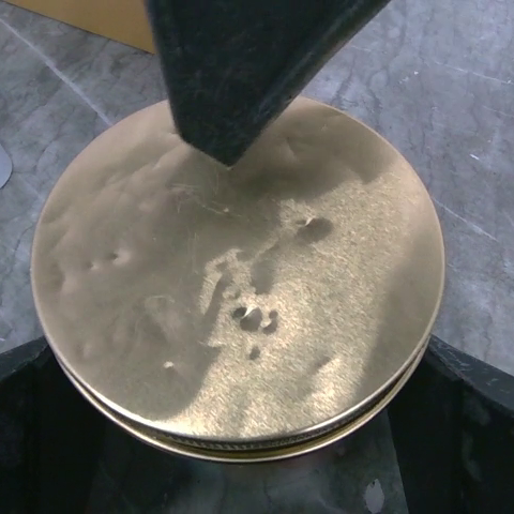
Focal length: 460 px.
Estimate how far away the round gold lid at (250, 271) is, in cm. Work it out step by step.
Actual size ~ 7.7 cm
Opposite edges: (32, 280), (443, 264)
Apparent size = sqrt((443 - 32)**2 + (280 - 264)**2) = 411 px
Depth = focal length * actual size / apparent size = 460 * 7.7 / 411 = 8.6 cm
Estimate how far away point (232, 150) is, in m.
0.083
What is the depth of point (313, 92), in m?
0.213
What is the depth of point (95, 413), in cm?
12.0
